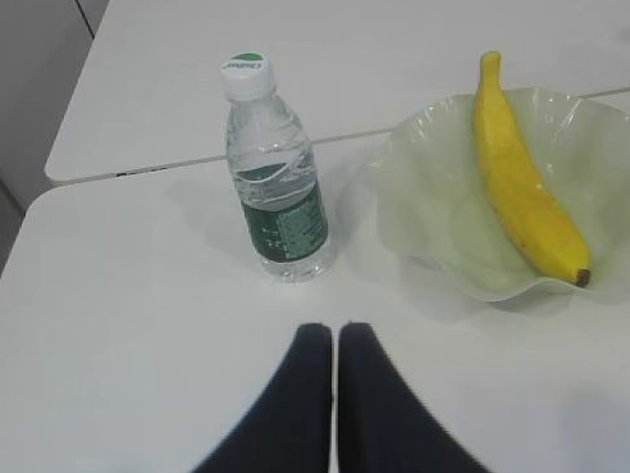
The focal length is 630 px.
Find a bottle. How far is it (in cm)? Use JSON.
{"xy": [272, 163], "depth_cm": 40.2}
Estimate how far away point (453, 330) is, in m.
0.43
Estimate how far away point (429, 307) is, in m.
0.44
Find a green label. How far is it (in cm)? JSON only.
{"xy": [286, 236], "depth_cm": 43.5}
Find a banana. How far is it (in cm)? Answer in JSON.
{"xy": [535, 221], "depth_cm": 43.3}
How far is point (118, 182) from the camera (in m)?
0.60
